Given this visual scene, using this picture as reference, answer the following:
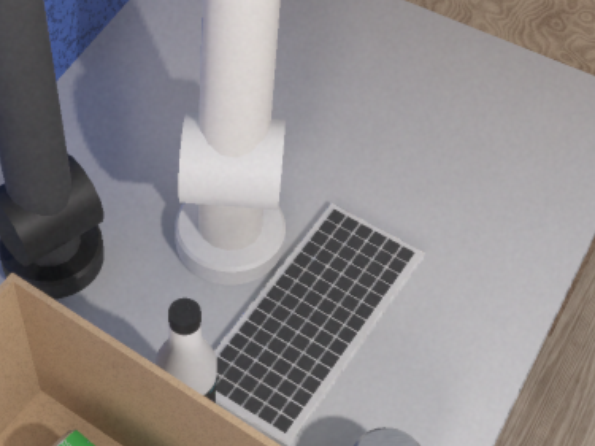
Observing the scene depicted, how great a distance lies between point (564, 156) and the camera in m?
1.48

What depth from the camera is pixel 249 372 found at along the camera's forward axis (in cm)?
124.4

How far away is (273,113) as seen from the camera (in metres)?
1.49

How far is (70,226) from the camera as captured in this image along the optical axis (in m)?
1.23

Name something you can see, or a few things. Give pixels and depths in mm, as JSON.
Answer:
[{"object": "keyboard", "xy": [310, 322], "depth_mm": 1286}]

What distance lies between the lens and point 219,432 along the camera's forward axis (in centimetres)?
101.5

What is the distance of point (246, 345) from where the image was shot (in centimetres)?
126.7

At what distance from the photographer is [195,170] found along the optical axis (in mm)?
1197
